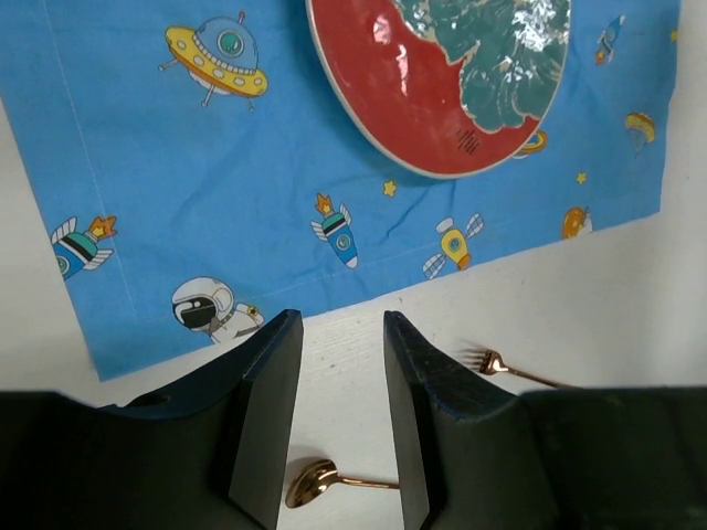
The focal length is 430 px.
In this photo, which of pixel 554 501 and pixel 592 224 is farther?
pixel 592 224

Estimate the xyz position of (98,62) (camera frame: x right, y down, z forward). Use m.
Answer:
(-0.131, -0.106, 0.217)

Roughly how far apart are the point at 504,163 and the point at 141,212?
0.899 ft

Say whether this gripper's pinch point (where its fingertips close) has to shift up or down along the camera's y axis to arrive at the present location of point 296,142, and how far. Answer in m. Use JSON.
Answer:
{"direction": "up", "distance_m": 0.097}

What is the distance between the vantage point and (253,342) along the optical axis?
0.365 feet

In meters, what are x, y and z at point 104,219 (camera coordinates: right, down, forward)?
(-0.137, -0.028, 0.233)

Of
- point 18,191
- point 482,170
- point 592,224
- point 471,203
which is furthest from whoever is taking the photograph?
point 592,224

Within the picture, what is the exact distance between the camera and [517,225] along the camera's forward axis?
0.378 m

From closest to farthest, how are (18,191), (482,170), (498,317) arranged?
(18,191) < (482,170) < (498,317)

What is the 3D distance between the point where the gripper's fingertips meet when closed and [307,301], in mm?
152

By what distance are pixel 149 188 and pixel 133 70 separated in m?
0.061

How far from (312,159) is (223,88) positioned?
0.066m

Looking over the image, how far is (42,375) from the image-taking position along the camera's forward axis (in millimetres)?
235

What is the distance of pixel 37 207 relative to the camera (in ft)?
0.715

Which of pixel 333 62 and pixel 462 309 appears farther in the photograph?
pixel 462 309

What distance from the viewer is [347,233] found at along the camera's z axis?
301 millimetres

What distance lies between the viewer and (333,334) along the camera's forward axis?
0.315m

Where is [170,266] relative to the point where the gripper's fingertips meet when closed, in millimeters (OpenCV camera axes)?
(-103, -19, 104)

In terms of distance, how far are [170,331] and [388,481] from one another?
0.755ft

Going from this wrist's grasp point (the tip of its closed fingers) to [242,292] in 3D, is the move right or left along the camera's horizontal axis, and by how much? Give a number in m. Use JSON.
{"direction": "left", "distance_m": 0.067}

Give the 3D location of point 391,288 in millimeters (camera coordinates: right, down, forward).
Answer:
(27, 13, 330)

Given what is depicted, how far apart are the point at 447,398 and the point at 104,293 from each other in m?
0.229

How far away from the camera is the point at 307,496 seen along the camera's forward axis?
1.040ft

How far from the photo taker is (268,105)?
259 mm

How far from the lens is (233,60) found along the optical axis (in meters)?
0.244

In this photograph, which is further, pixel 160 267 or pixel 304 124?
pixel 304 124

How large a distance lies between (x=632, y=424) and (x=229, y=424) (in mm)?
59
